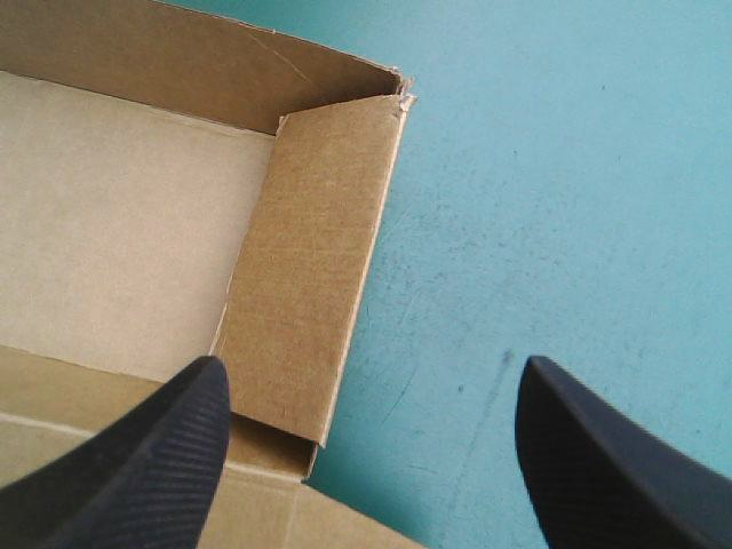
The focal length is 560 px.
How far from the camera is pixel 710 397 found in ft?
1.240

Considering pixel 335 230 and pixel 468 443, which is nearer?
pixel 335 230

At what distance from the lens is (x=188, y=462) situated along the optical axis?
0.098m

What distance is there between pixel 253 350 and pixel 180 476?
21.1 centimetres

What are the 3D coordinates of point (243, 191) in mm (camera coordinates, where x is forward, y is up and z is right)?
(384, 38, -83)

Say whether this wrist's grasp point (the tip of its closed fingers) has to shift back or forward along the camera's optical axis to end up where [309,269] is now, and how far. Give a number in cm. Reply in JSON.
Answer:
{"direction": "forward", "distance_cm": 16.8}

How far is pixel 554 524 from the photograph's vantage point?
0.102 m

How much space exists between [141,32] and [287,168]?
4.12 inches

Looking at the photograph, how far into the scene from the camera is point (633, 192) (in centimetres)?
40.7

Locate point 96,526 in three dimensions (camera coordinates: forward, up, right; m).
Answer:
(0.066, -0.032, -0.031)

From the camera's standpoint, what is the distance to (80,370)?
33.9 centimetres

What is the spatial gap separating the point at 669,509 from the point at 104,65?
1.209 feet

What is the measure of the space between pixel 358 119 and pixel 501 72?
17.2 centimetres

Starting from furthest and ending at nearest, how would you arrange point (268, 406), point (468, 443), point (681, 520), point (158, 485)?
point (468, 443), point (268, 406), point (158, 485), point (681, 520)

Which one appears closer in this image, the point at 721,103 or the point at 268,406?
the point at 268,406

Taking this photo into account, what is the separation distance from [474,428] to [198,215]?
227mm

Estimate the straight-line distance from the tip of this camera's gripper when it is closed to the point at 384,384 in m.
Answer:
0.247

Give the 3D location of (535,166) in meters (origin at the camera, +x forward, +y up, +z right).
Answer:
(0.405, 0.058, 0.122)

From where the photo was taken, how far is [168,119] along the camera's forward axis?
0.391m

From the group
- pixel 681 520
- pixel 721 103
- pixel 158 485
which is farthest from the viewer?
pixel 721 103

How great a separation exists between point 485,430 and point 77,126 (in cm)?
33.7

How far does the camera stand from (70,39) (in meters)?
0.324

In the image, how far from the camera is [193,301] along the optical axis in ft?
1.196

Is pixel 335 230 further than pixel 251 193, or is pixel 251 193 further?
pixel 251 193

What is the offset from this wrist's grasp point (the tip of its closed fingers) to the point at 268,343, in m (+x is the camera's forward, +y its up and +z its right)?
(0.172, -0.018, -0.052)

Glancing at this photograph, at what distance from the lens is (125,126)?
0.388 metres

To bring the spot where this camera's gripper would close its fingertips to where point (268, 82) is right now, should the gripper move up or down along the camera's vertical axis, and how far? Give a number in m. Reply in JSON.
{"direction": "up", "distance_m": 0.127}
